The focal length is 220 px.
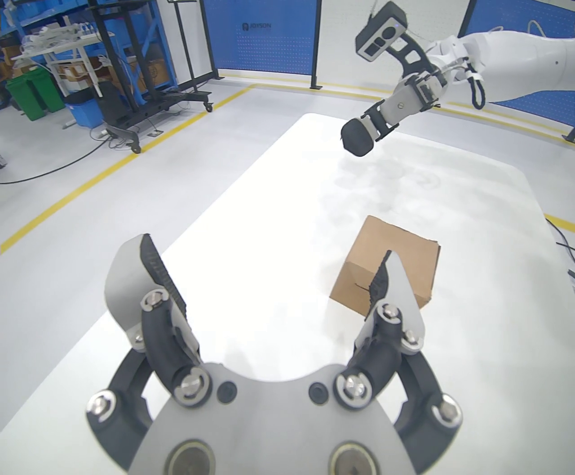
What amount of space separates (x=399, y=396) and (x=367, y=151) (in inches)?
13.37

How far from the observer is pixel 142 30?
196.1cm

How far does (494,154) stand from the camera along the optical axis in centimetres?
168.2

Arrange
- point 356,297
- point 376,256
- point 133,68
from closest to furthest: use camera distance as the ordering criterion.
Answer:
point 376,256
point 356,297
point 133,68

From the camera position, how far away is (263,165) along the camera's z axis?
1.517ft

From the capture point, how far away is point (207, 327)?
24.4 centimetres

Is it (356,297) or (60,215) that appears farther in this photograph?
(60,215)

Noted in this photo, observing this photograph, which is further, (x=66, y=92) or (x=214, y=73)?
(x=214, y=73)

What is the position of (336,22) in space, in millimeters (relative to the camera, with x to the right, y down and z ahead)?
(675, -2397, 2202)

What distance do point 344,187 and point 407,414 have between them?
40.2 centimetres

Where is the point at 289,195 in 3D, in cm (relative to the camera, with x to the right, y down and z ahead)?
(2.8, -8.6, 40.3)

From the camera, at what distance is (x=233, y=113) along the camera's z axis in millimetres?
2272

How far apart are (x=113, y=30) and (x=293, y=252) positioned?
2.69m

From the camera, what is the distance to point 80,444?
0.544 feet

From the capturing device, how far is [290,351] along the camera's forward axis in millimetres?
230

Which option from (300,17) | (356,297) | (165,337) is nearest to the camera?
(165,337)

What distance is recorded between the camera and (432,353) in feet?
0.76

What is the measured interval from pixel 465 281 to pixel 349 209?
0.20m

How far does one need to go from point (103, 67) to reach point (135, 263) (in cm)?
302.7

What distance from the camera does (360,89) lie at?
2.58 metres

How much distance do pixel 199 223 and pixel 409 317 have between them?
1.071 ft

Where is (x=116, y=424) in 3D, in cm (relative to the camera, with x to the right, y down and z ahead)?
(-4.6, 5.3, 5.7)

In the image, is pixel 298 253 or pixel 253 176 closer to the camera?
pixel 298 253
